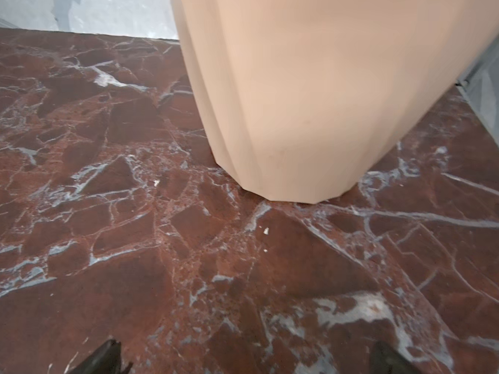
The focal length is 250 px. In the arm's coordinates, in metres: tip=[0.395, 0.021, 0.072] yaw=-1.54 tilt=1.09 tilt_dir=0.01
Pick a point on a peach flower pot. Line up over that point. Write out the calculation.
Peach flower pot: at (300, 100)
Going straight down, the gripper lands at: (240, 370)
Gap right in the picture ≈ 0.026 m
Gap up in the picture ≈ 0.095 m
Picture right, in the arm's axes = (cos(yaw), sin(yaw)) = (cos(-1.54), sin(-1.54)) = (0.031, -1.000)
Picture up, in the arm's axes = (-sin(yaw), cos(yaw)) = (1.000, 0.031)
Move = gap right · picture right + gap up · picture up = 0.026 · (0.031, -1.000) + 0.095 · (1.000, 0.031) = (0.096, -0.023) m
Goal = tip + move = (0.395, 0.021) + (0.096, -0.023) = (0.491, -0.002) m
Distance to move = √(0.096² + (-0.023)²) = 0.099 m
Lined up to begin with (within 0.02 m)? 0.099 ≥ 0.02, so no
